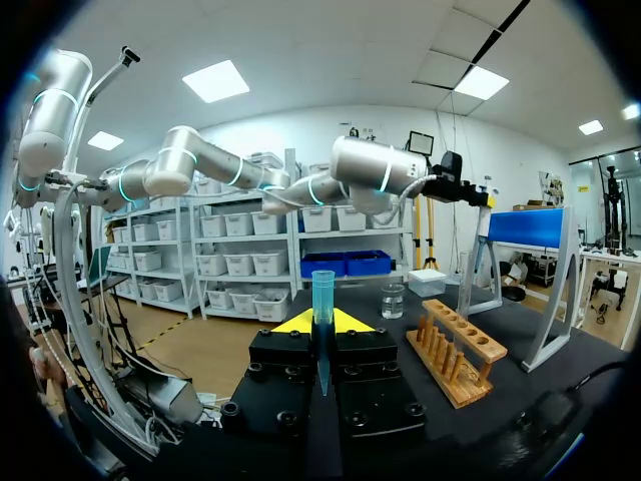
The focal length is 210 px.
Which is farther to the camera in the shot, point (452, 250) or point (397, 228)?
point (452, 250)

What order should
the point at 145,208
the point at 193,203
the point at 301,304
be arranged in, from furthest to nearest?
1. the point at 145,208
2. the point at 193,203
3. the point at 301,304

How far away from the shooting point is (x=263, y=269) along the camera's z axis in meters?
2.032

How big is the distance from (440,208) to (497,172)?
1.351 meters

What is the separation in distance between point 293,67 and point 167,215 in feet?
8.670

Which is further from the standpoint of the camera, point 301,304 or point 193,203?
point 193,203

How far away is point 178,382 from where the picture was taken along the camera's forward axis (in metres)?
0.622

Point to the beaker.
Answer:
[391,300]

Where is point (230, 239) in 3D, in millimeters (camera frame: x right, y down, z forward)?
(-972, 62, 2039)

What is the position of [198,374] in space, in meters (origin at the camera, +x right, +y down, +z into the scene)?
(-0.926, 1.031, 1.089)

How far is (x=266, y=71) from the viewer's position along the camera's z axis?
64.91 inches

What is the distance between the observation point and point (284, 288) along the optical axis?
2243mm

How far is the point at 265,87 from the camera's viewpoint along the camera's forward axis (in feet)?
6.349

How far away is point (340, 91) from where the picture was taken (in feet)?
6.999

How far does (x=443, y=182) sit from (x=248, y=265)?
79.90 inches

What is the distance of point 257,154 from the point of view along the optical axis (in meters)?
1.984

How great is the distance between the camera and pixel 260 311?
6.261 ft

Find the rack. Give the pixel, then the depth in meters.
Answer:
(478,341), 0.216 meters

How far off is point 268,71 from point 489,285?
3837 mm
